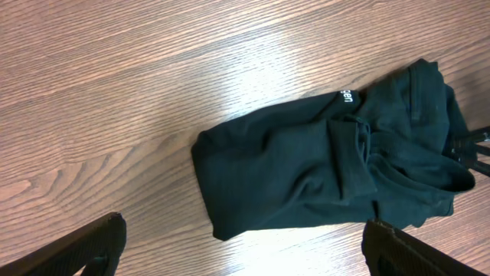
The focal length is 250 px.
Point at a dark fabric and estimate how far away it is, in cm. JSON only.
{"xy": [329, 159], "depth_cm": 28.1}
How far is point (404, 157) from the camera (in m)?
0.277
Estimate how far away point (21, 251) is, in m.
0.306
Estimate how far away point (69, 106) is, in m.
0.297
